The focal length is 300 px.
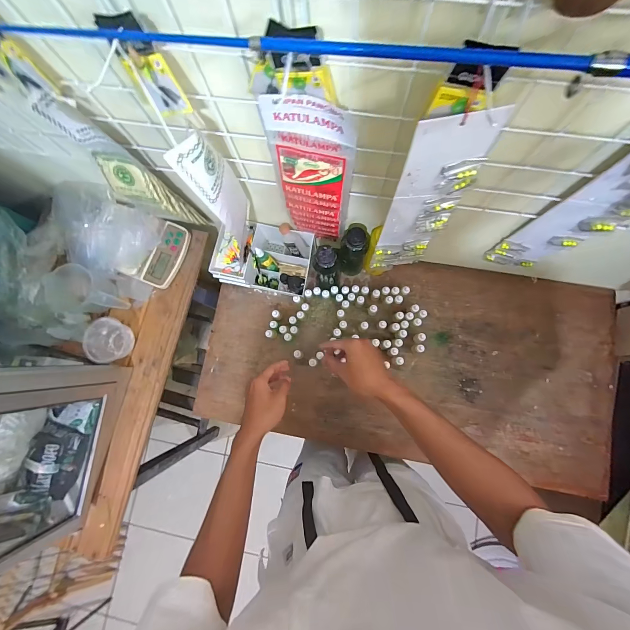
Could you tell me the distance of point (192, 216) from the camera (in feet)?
2.26

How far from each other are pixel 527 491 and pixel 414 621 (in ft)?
0.74

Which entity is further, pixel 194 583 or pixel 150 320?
pixel 150 320

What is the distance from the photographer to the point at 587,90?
0.29 meters

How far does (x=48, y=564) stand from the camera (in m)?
1.50

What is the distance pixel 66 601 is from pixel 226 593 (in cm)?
155.8

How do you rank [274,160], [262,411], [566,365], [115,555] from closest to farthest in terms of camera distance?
[274,160] < [262,411] < [566,365] < [115,555]

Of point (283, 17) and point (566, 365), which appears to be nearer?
point (283, 17)

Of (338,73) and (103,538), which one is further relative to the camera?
(103,538)

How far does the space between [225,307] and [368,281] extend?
38.5 centimetres

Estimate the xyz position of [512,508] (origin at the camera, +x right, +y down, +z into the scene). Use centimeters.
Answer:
(24.5, 24.0, 37.6)

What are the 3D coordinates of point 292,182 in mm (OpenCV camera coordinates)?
(-34, -207, 472)

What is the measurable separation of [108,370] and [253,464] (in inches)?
16.36

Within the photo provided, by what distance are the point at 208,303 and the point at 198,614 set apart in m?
0.69

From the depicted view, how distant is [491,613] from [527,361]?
2.061ft

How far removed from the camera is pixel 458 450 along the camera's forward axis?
42.2 cm

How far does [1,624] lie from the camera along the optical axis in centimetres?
114.5

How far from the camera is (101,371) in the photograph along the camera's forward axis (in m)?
0.66

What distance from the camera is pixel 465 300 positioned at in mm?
781

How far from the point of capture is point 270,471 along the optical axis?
3.401 feet

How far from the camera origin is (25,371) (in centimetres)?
53.2

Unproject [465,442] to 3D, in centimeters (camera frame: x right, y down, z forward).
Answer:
(21.3, 18.0, 42.7)

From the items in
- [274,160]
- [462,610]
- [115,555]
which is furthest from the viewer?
[115,555]
